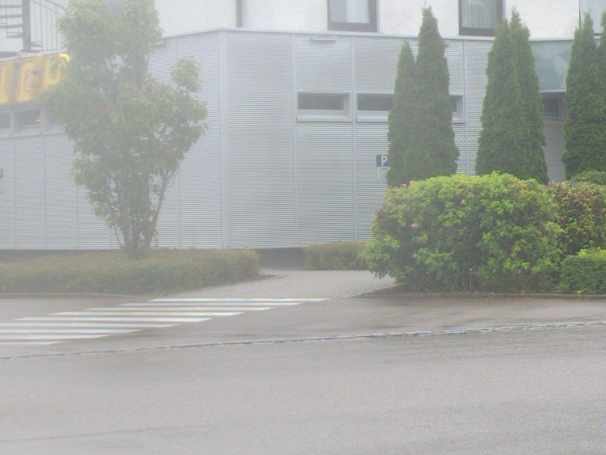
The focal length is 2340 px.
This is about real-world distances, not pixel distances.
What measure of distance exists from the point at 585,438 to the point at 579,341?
7977mm

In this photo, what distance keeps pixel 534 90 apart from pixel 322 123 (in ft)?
11.8

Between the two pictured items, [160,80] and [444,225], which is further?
[160,80]

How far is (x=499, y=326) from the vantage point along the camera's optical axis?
24.5m

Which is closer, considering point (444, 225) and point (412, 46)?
point (444, 225)

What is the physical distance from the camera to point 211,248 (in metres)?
33.5

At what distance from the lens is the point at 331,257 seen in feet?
120

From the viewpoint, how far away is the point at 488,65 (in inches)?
1605

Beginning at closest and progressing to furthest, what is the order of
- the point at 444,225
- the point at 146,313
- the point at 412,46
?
the point at 146,313 → the point at 444,225 → the point at 412,46

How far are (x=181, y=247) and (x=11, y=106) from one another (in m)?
11.8

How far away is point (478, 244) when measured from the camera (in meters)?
29.3

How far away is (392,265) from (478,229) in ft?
22.1

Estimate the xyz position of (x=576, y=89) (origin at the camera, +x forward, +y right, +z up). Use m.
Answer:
(40.98, 4.82, 2.42)

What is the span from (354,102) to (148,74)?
8.49 m

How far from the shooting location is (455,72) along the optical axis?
119 feet

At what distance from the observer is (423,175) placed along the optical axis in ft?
119

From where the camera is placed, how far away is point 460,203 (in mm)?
29611

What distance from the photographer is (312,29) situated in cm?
4452

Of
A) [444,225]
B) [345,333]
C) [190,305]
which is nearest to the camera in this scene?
[345,333]

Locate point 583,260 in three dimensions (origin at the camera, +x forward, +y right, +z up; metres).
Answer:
(30.48, 3.66, -0.43)

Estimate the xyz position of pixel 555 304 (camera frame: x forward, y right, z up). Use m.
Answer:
(27.40, 2.96, -0.89)

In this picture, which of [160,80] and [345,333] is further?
[160,80]

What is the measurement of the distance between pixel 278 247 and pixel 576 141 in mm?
6506
